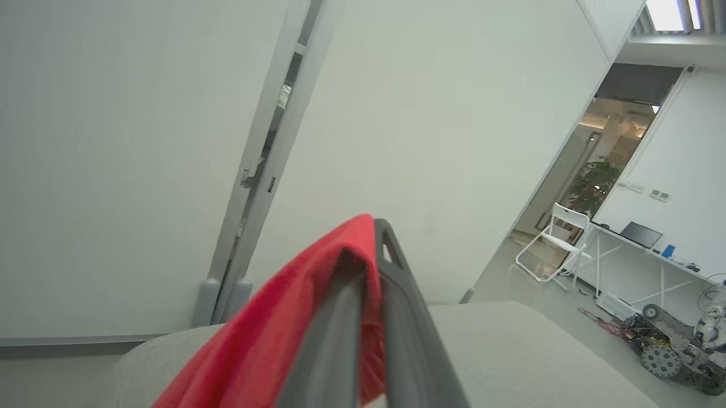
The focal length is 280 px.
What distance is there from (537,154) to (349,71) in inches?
31.32

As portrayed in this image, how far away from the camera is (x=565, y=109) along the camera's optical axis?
95.6 centimetres

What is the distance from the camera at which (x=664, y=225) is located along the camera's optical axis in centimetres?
262.9

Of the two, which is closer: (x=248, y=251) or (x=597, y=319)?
(x=248, y=251)

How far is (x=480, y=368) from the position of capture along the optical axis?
495 mm

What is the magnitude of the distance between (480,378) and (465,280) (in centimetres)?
72.6

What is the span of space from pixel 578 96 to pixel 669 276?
2.824 m

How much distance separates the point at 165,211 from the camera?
0.513 m

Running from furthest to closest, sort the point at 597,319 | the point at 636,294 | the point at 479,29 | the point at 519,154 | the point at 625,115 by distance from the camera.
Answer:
the point at 625,115 > the point at 636,294 > the point at 597,319 > the point at 519,154 > the point at 479,29

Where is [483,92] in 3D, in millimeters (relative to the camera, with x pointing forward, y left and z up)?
(740, -325, 299)

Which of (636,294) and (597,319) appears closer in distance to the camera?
(597,319)

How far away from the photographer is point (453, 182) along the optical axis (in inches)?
33.53

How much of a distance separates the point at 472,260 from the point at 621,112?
388.4 centimetres

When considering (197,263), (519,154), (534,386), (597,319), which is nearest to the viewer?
(534,386)

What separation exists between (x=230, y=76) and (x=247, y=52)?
0.164 feet

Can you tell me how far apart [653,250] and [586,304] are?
84.9cm

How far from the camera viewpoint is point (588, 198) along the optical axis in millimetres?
3509

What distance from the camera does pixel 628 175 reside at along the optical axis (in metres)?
3.001

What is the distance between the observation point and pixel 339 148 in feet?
2.049

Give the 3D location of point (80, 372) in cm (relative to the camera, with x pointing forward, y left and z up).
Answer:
(52.2, 56.6, -34.1)

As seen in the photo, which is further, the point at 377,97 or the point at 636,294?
the point at 636,294

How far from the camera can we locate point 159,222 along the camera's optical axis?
1.692 ft

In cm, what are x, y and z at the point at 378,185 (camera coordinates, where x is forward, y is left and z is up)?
(72.2, -4.2, 4.5)
